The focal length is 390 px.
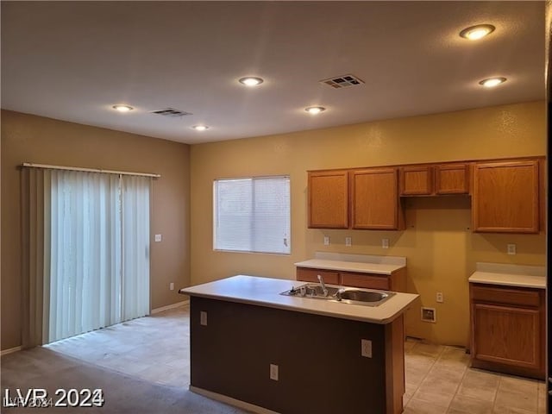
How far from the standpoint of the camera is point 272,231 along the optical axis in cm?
569

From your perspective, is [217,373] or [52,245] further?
[52,245]

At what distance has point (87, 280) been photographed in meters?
4.82

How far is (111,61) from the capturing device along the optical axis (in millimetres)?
2781

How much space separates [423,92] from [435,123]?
0.93 meters

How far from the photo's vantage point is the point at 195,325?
3309mm

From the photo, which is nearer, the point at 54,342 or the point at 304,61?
the point at 304,61

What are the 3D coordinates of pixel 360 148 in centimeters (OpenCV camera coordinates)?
(105, -73, 486)

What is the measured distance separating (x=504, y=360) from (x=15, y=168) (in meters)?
5.24

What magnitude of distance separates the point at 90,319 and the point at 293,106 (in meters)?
3.60

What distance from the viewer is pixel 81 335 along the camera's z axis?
4.75 metres

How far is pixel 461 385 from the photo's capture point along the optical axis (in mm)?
3389

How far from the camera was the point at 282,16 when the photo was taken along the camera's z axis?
7.03ft

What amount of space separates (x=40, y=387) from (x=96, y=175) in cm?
251

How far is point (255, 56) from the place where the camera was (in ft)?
8.80

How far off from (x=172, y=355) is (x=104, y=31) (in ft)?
10.4

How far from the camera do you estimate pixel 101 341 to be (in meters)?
4.54

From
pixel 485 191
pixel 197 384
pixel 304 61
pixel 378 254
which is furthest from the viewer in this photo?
pixel 378 254

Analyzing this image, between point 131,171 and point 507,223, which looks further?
point 131,171

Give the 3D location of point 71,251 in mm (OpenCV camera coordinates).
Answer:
(-2434, 528, 4633)

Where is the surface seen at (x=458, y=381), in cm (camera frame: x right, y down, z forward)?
(162, 155, 347)

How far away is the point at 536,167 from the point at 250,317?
2994 mm

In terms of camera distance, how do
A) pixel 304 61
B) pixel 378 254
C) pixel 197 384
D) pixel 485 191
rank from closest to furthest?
1. pixel 304 61
2. pixel 197 384
3. pixel 485 191
4. pixel 378 254
